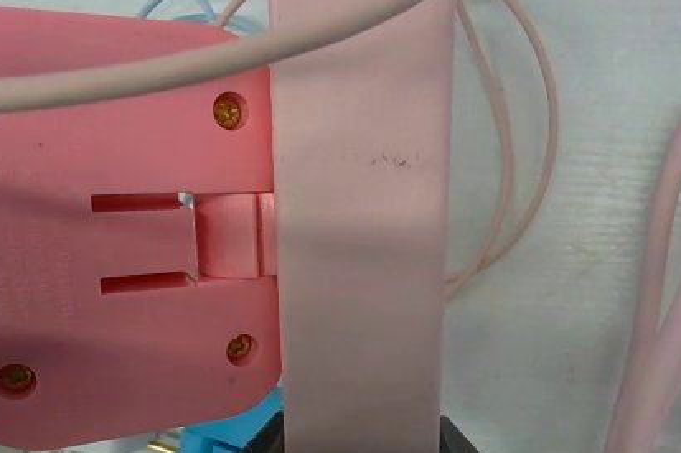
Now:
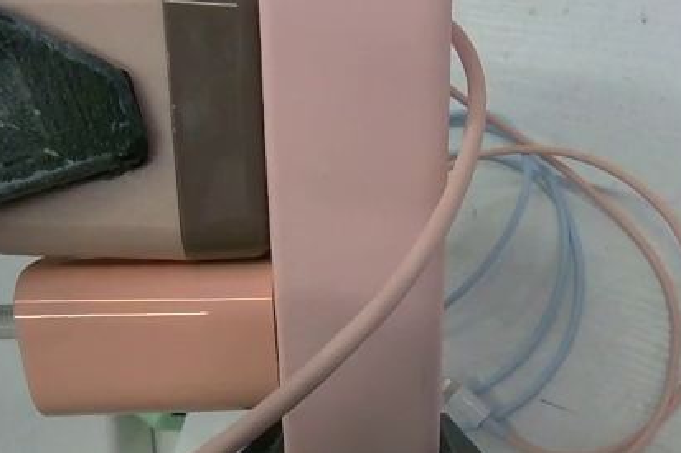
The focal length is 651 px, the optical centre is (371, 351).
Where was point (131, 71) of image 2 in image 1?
moved
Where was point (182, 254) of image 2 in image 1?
moved
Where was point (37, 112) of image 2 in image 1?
out of view
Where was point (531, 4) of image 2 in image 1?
out of view
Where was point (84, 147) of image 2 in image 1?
moved
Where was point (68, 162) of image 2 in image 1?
moved
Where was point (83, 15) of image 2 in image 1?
out of view
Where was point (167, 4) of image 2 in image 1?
out of view
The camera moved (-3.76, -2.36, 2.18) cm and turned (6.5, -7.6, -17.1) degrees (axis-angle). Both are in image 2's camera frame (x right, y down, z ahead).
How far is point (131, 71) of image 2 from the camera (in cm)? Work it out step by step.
Match in image 1: it moved, so can't triangulate
Depth by eye ≈ 8.9 cm
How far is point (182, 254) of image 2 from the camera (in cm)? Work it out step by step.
Match in image 1: it moved, so can't triangulate
Depth by eye ≈ 10.2 cm
